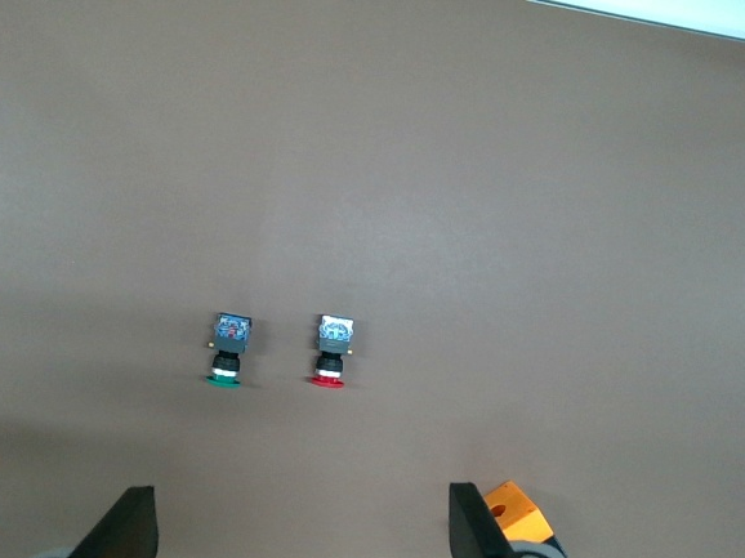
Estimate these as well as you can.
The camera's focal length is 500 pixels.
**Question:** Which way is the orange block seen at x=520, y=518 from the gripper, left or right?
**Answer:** Right.

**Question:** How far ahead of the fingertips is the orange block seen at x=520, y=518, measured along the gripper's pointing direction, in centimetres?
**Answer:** 32.7 centimetres.

